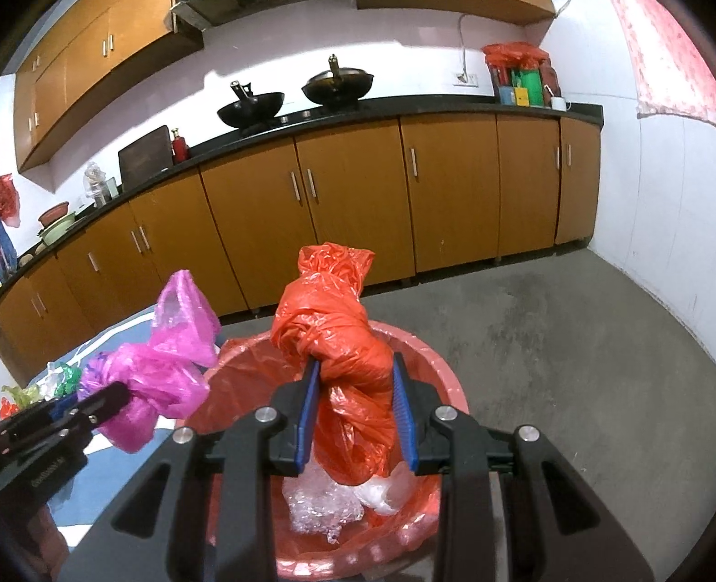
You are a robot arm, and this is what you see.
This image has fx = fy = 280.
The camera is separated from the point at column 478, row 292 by 1114 mm.
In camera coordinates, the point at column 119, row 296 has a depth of 1037 mm.
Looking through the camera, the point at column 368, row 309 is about 1162 mm away.
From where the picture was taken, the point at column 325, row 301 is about 122 mm away.
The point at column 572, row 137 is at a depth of 870 mm.
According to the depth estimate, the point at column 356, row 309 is 126 mm from the camera.
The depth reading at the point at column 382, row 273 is 1178 mm.
